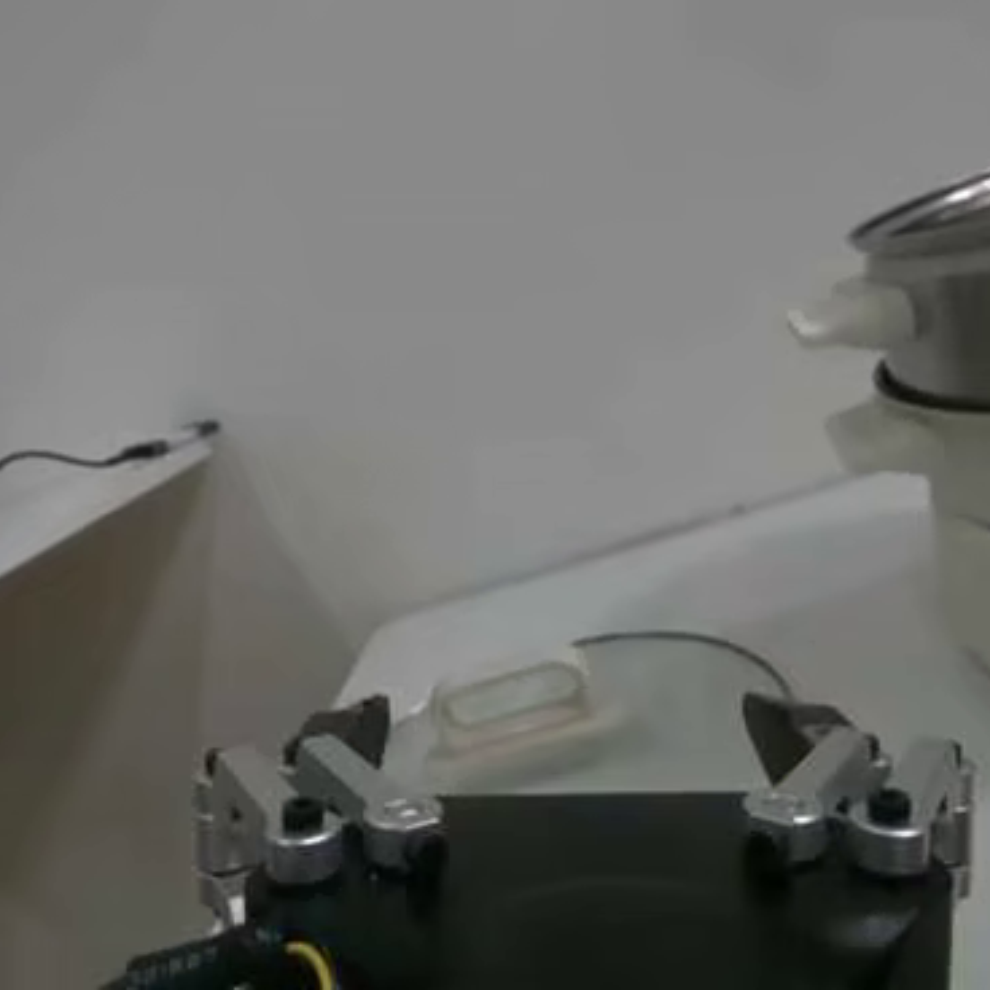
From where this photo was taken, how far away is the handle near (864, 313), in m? 0.370 m
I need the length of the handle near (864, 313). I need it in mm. 53 mm
